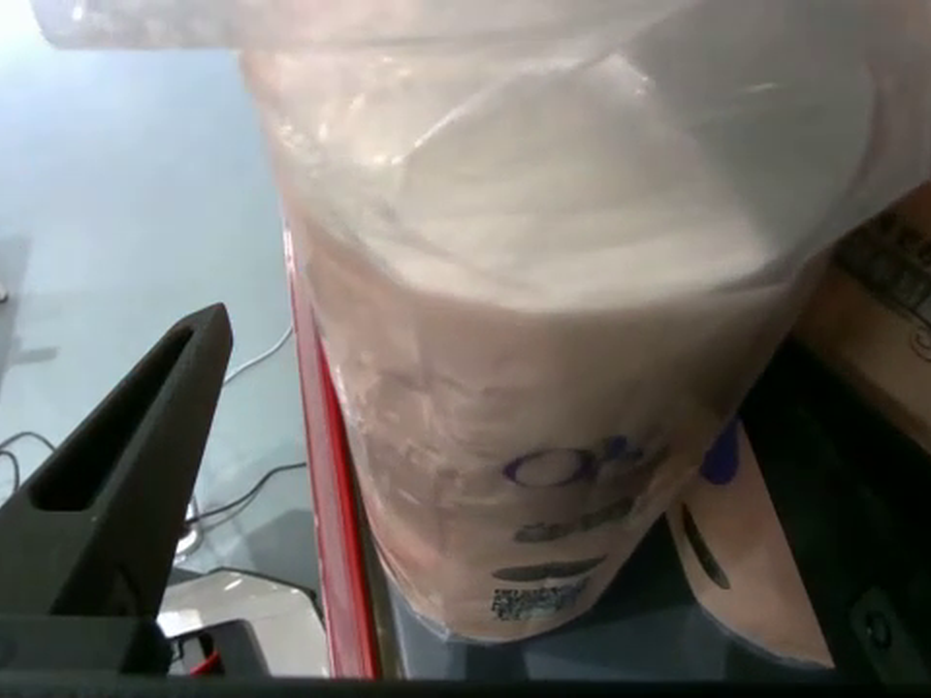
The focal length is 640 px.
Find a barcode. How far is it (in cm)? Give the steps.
Position in the image: (520, 603)
Endpoints: (491, 607), (576, 597)
Size in the image = √((576 − 491)² + (607 − 597)²) = 86 px
Actual size ≈ 2.3 cm
Distance = focal length × actual size ÷ size in the image = 640 × 2.3 ÷ 86 = 17.1 cm
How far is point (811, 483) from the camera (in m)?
0.093
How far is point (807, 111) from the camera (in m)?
0.072
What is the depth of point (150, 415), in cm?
8.9
